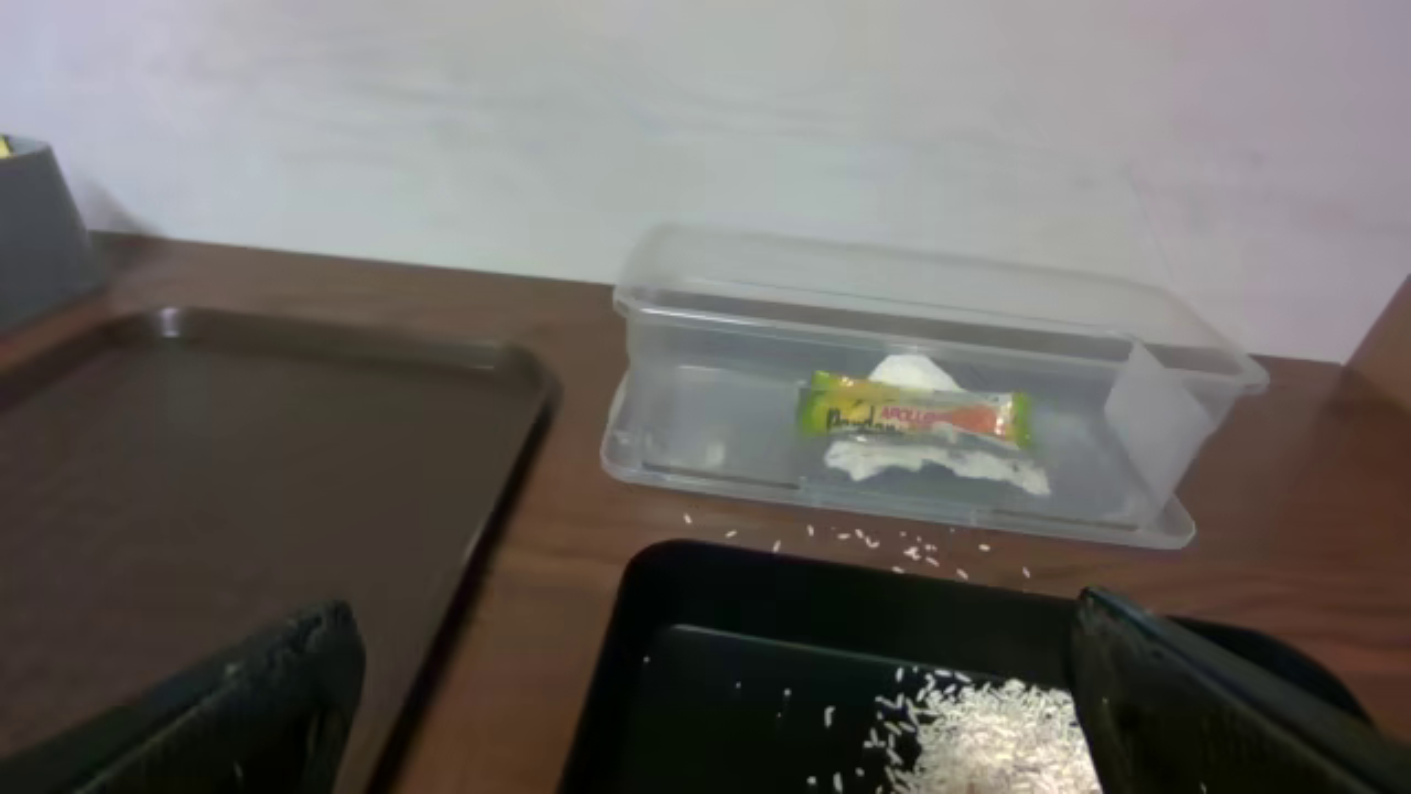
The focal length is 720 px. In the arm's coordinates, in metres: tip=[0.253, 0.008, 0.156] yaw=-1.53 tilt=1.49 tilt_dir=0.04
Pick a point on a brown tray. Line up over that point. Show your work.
Brown tray: pixel (261, 464)
Spot straight below the gripper: below the image
Error right in the image ≈ -0.221 m
Error up in the image ≈ 0.239 m
Image right, in the arm's axes = (cos(yaw), sin(yaw)) = (cos(-1.53), sin(-1.53)) = (0.041, -0.999)
Image up, in the arm's axes = (-sin(yaw), cos(yaw)) = (0.999, 0.041)
Move = error right × image right + error up × image up = -0.221 × (0.041, -0.999) + 0.239 × (0.999, 0.041) = (0.230, 0.231) m
Target = tip + move = (0.253, 0.008) + (0.230, 0.231) = (0.483, 0.239) m
Length of the move = √(0.230² + 0.231²) = 0.326 m
Already lined up (within 0.02 m)? 0.326 ≥ 0.02, so no
